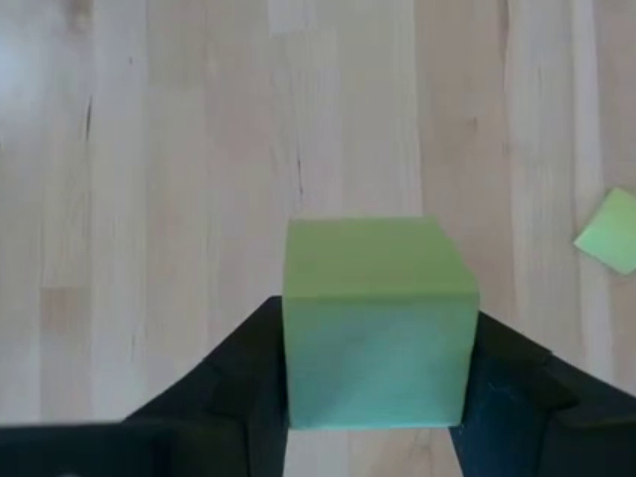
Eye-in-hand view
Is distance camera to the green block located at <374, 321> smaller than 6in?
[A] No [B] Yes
B
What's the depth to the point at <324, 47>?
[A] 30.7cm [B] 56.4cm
A
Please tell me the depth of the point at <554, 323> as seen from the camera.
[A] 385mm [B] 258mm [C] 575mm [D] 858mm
B
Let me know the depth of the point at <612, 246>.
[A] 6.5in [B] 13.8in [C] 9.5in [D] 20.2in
C
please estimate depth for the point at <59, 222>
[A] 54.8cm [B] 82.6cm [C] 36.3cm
C
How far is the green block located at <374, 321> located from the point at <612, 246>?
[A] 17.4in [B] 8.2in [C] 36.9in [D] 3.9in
B
